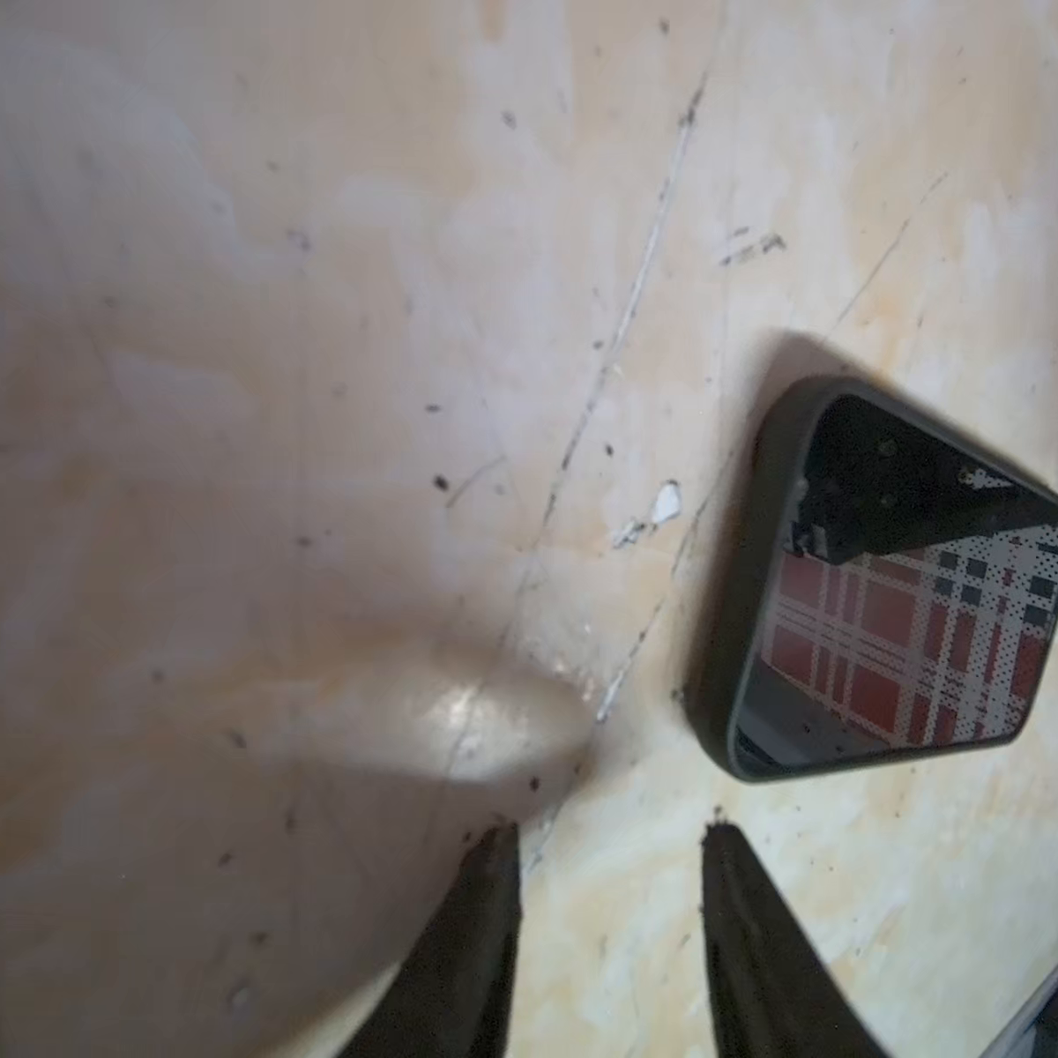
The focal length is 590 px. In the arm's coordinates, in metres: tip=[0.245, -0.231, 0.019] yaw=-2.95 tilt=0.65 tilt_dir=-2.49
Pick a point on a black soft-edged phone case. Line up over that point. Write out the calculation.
Black soft-edged phone case: pixel (789, 424)
Where the gripper would land: (563, 822)
Error right in the image ≈ 0.044 m
Error up in the image ≈ 0.064 m
Image right, in the arm's axes = (cos(yaw), sin(yaw)) = (cos(-2.95), sin(-2.95)) = (-0.982, -0.190)
Image up, in the arm's axes = (-sin(yaw), cos(yaw)) = (0.190, -0.982)
Move = error right × image right + error up × image up = 0.044 × (-0.982, -0.190) + 0.064 × (0.190, -0.982) = (-0.031, -0.071) m
Goal = tip + move = (0.245, -0.231) + (-0.031, -0.071) = (0.214, -0.302) m
Length of the move = √((-0.031)² + (-0.071)²) = 0.077 m
Lined up already (within 0.02 m)? 0.077 ≥ 0.02, so no
